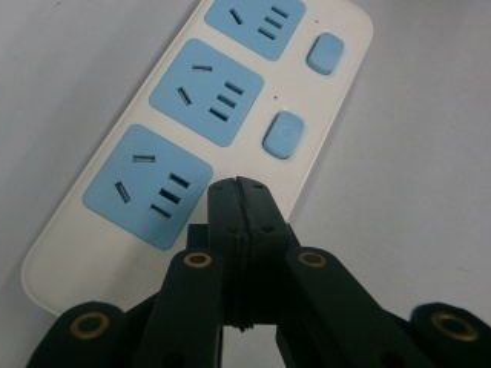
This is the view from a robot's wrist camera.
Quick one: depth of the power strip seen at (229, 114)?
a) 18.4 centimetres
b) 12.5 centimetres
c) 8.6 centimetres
b) 12.5 centimetres
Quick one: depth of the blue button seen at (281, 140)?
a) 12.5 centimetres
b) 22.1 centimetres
a) 12.5 centimetres
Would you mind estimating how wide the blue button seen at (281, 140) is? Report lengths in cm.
1.2 centimetres.
